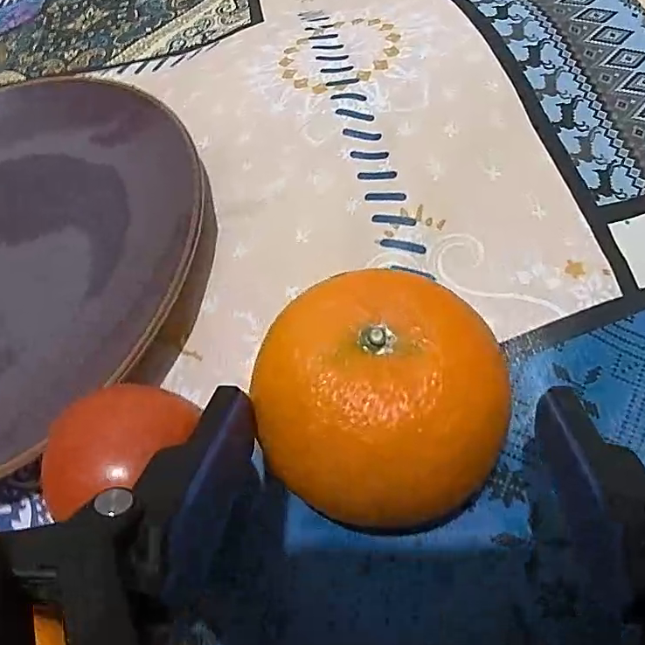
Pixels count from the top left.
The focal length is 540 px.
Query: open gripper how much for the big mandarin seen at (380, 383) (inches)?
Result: Probably around 2.3 in.
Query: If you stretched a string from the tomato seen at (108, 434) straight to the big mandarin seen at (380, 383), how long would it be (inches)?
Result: approx 2.4 in
